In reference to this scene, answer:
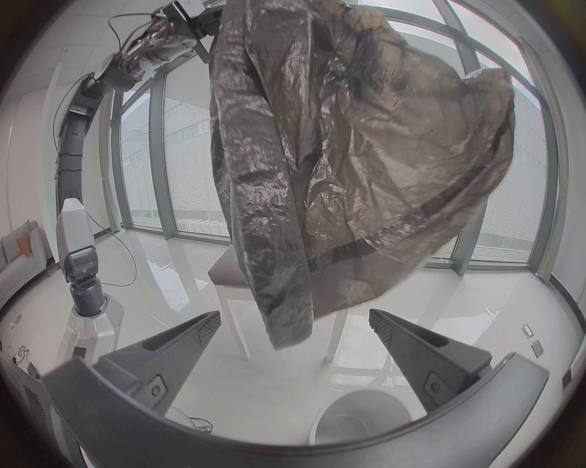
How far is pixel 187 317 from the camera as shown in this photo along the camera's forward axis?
69.8 cm

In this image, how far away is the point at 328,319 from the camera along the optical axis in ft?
2.380

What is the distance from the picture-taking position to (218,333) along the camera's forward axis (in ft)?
2.054
